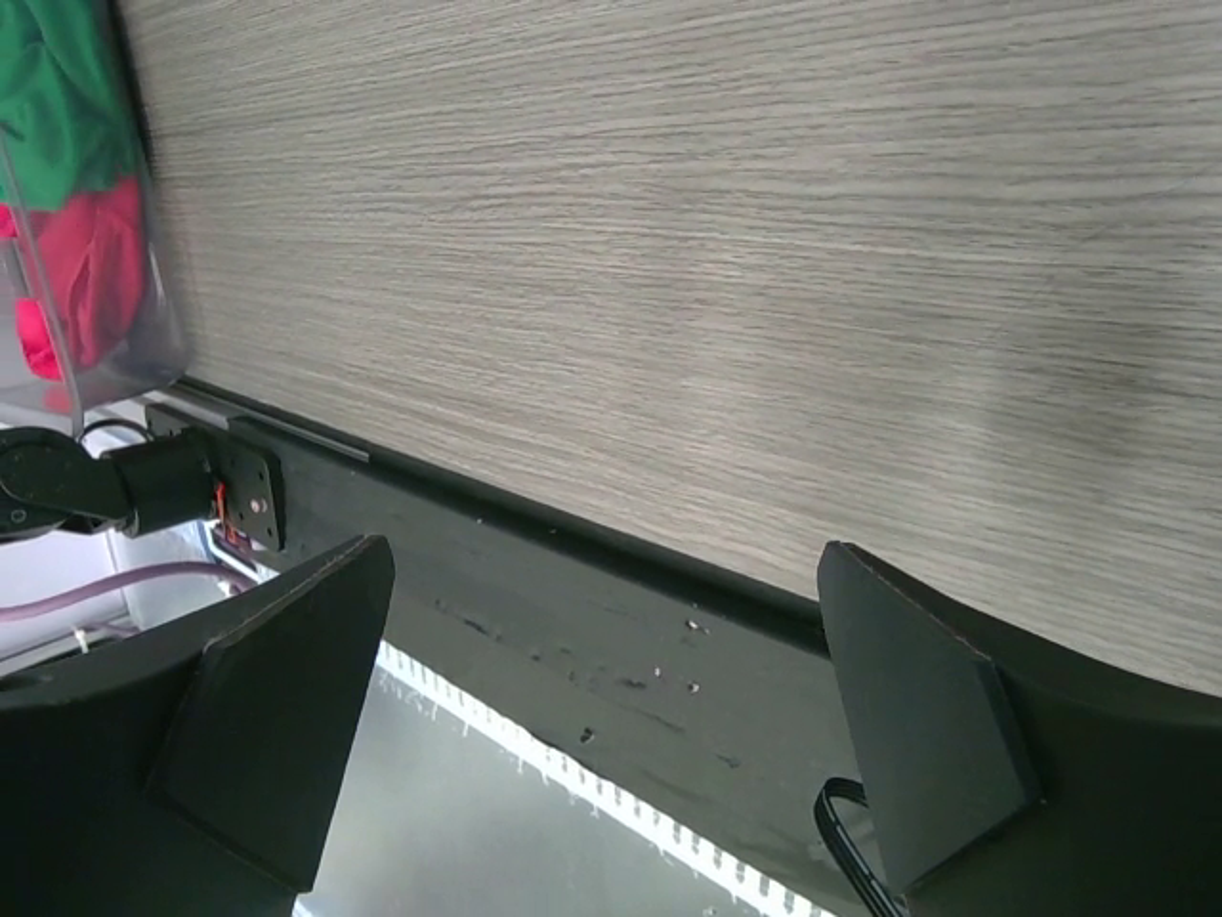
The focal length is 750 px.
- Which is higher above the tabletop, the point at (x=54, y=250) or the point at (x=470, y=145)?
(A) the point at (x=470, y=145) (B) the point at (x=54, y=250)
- B
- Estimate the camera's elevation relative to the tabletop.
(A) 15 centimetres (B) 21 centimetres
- B
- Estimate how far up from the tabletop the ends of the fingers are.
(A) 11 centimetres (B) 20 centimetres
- A
